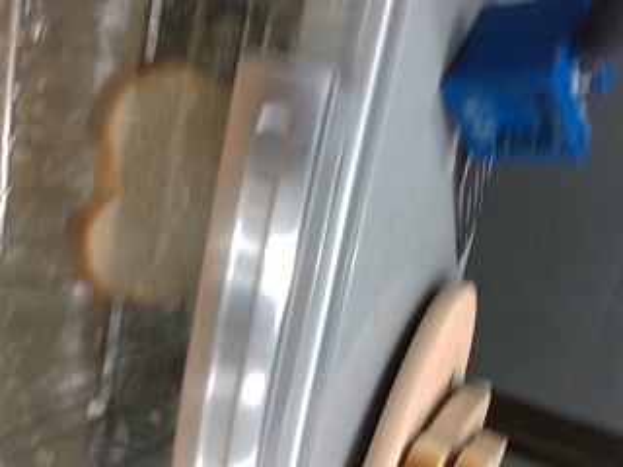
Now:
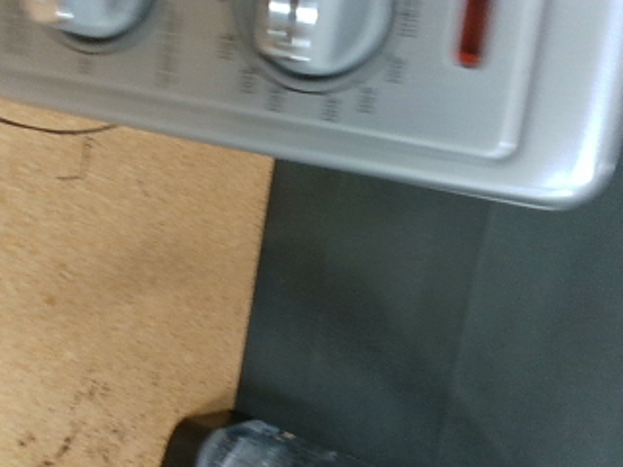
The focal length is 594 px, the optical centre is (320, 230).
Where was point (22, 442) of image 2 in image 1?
out of view
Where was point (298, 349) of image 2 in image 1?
out of view
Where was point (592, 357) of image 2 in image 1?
out of view
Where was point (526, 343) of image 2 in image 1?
out of view
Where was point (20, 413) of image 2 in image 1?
out of view
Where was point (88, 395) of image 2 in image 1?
out of view
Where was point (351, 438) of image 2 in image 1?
out of view
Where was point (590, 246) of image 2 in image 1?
out of view
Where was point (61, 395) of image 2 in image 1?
out of view
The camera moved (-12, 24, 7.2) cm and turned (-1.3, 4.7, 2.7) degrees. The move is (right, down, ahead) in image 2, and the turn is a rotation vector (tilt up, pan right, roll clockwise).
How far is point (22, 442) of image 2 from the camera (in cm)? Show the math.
Same point in image 1: out of view, so can't triangulate
Depth by eye ≈ 33.1 cm
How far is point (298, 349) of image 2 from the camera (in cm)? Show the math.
Same point in image 1: out of view, so can't triangulate
Depth by eye ≈ 55.4 cm
